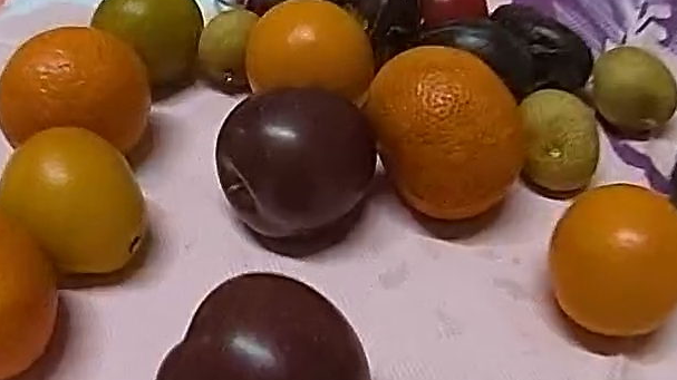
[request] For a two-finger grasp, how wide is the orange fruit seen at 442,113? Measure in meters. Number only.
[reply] 0.035
